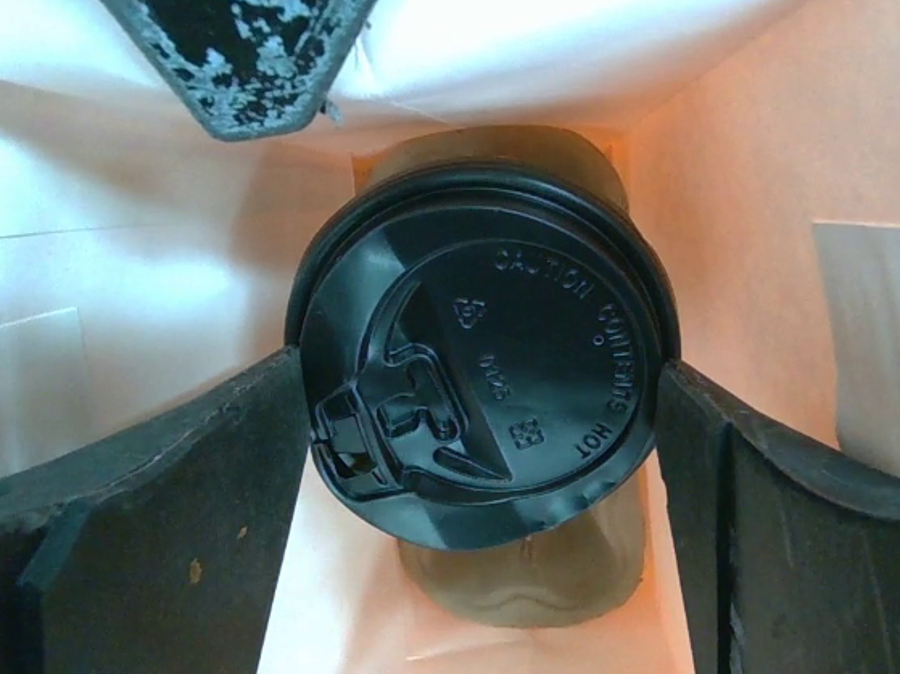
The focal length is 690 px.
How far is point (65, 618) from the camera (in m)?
0.067
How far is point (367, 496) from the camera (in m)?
0.145
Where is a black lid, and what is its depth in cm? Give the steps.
Pixel: (480, 327)
Edges: (444, 166), (528, 533)
Apparent size = sqrt((528 - 444)**2 + (533 - 166)**2) = 376 px
True size ~ 7.9 cm
Depth = focal length * true size / apparent size = 690 * 7.9 / 376 = 14.5 cm
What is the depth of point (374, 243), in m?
0.136
